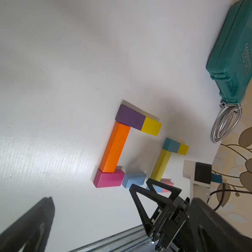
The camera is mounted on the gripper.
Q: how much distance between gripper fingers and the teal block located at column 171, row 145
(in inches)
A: Measured from the fingertips, the teal block located at column 171, row 145 is 12.1 in away.
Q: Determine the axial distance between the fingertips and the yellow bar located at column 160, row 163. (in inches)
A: The forward distance from the fingertips along the approach axis to the yellow bar located at column 160, row 163 is 9.0 in.
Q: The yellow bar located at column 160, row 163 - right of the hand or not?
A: Yes
